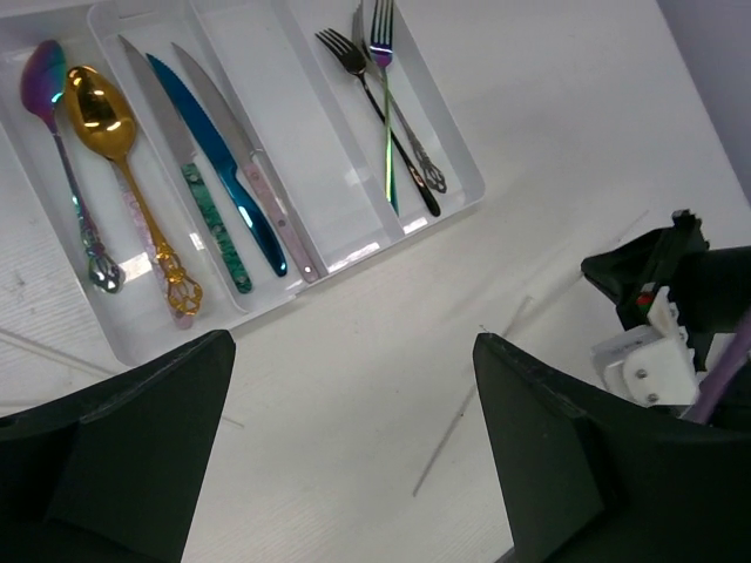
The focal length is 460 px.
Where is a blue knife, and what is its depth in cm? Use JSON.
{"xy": [200, 123], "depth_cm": 38.5}
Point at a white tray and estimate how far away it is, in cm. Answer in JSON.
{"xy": [317, 128], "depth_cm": 42.5}
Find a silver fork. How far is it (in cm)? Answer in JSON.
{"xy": [434, 176], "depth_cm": 45.2}
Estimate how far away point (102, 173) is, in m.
0.357
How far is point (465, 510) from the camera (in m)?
0.433
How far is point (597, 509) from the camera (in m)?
0.070
